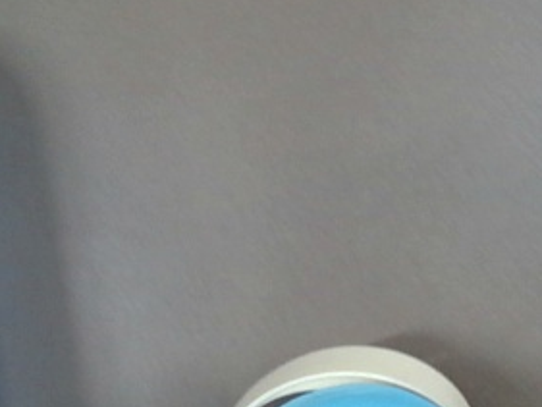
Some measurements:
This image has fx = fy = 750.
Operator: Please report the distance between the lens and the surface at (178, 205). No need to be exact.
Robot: 21 cm
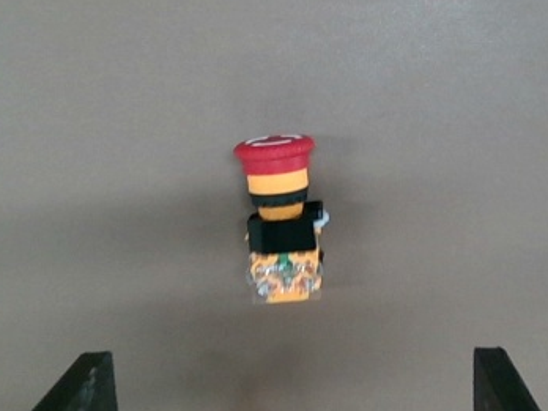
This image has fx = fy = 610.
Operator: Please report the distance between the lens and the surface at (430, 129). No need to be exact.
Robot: 30 cm
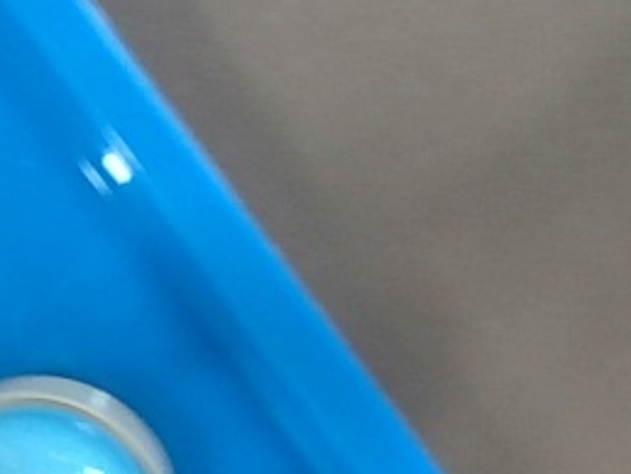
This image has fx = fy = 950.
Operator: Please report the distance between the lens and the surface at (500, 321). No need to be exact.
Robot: 23 cm
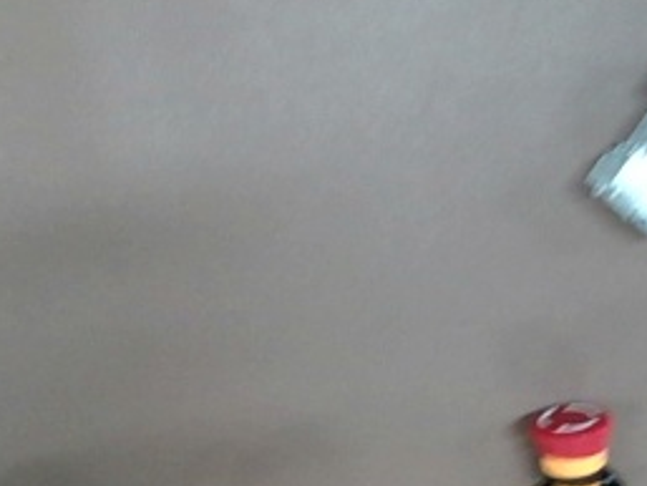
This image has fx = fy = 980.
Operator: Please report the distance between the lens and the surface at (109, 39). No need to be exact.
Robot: 43 cm
